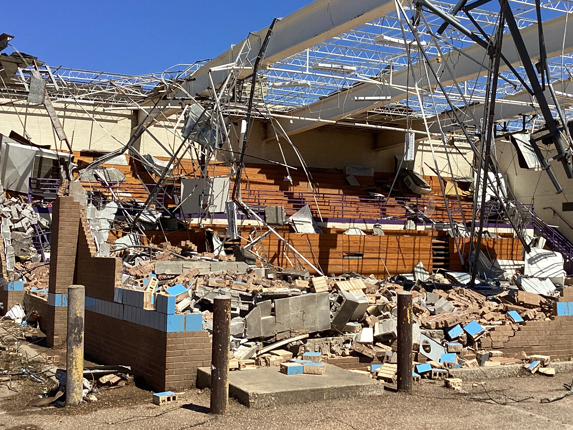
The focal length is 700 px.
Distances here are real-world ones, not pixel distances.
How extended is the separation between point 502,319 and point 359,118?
22.8 m

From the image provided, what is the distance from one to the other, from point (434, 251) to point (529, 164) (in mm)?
5155

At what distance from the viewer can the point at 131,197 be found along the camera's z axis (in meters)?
27.7

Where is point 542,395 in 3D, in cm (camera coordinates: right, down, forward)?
(353, 249, 946)

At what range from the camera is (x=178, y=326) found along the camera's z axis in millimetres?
9611

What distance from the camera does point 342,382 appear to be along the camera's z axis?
30.1ft

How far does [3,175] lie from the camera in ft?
84.7

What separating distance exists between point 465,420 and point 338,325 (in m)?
4.09

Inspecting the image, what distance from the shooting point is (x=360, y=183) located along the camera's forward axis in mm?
36872

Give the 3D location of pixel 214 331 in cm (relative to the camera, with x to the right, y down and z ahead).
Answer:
(-81, 133, 809)

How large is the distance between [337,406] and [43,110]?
88.4ft

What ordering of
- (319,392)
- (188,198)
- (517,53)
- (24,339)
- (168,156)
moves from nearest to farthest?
(319,392)
(24,339)
(517,53)
(188,198)
(168,156)

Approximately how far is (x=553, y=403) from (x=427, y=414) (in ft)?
6.41

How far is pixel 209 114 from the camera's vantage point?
2401cm

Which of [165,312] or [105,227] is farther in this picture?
[105,227]

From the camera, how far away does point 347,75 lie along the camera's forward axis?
25.7m

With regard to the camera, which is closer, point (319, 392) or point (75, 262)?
point (319, 392)

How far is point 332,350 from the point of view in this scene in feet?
37.1

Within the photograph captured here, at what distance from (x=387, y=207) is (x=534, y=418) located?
2485 centimetres

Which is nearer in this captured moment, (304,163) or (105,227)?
(105,227)

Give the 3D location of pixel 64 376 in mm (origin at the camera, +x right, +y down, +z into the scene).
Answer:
(-2866, 2093, 9355)

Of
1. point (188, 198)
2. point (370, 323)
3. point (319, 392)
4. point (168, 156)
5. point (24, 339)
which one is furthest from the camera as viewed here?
point (168, 156)

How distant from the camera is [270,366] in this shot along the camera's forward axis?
34.2 ft
